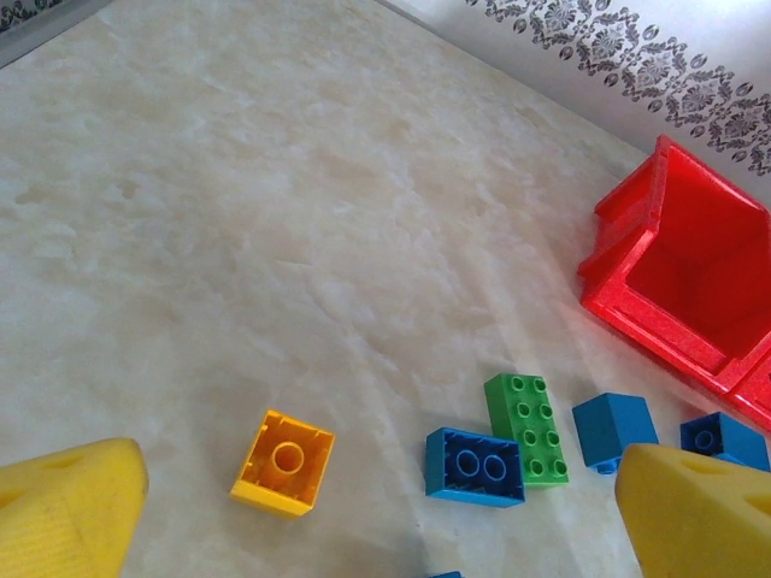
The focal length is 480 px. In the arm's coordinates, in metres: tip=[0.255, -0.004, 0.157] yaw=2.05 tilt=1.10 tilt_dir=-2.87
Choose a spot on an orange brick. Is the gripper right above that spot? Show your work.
Orange brick: pixel (284, 461)
Spot straight below the gripper: (253, 547)
Offset right in the image ≈ 0.003 m
Offset up in the image ≈ 0.029 m
Image right, in the arm's axes = (cos(yaw), sin(yaw)) = (cos(2.05), sin(2.05)) = (-0.461, 0.887)
Image up, in the arm's axes = (-sin(yaw), cos(yaw)) = (-0.887, -0.461)
Move = offset right × image right + offset up × image up = 0.003 × (-0.461, 0.887) + 0.029 × (-0.887, -0.461) = (-0.027, -0.011) m
New position = tip + move = (0.255, -0.004) + (-0.027, -0.011) = (0.228, -0.015) m
Length of the move = √((-0.027)² + (-0.011)²) = 0.029 m
Lined up (within 0.02 m)? 0.029 ≥ 0.02, so no
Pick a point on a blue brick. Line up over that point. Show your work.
Blue brick: pixel (474, 465)
Spot straight below the gripper: (253, 547)
Offset right in the image ≈ 0.103 m
Offset up in the image ≈ 0.040 m
Image right, in the arm's axes = (cos(yaw), sin(yaw)) = (cos(2.05), sin(2.05)) = (-0.461, 0.887)
Image up, in the arm's axes = (-sin(yaw), cos(yaw)) = (-0.887, -0.461)
Move = offset right × image right + offset up × image up = 0.103 × (-0.461, 0.887) + 0.040 × (-0.887, -0.461) = (-0.083, 0.073) m
New position = tip + move = (0.255, -0.004) + (-0.083, 0.073) = (0.172, 0.069) m
Length of the move = √((-0.083)² + 0.073²) = 0.111 m
Already lined up (within 0.02 m)? 0.111 ≥ 0.02, so no
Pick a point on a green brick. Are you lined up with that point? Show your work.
Green brick: pixel (527, 429)
Spot straight below the gripper: (253, 547)
Offset right in the image ≈ 0.139 m
Offset up in the image ≈ 0.063 m
Image right, in the arm's axes = (cos(yaw), sin(yaw)) = (cos(2.05), sin(2.05)) = (-0.461, 0.887)
Image up, in the arm's axes = (-sin(yaw), cos(yaw)) = (-0.887, -0.461)
Move = offset right × image right + offset up × image up = 0.139 × (-0.461, 0.887) + 0.063 × (-0.887, -0.461) = (-0.120, 0.094) m
New position = tip + move = (0.255, -0.004) + (-0.120, 0.094) = (0.135, 0.090) m
Length of the move = √((-0.120)² + 0.094²) = 0.152 m
Lined up (within 0.02 m)? 0.152 ≥ 0.02, so no
